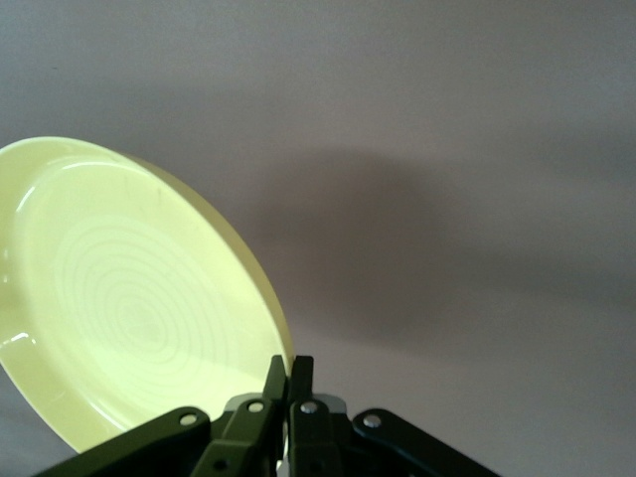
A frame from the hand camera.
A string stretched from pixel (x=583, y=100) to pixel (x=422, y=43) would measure 12 cm.
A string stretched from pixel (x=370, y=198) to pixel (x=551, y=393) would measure 26 cm.
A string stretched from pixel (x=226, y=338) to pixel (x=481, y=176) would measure 24 cm.
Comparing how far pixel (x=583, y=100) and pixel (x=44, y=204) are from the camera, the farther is pixel (x=583, y=100).
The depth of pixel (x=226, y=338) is 17 cm.
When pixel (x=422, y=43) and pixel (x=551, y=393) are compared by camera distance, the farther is pixel (x=551, y=393).
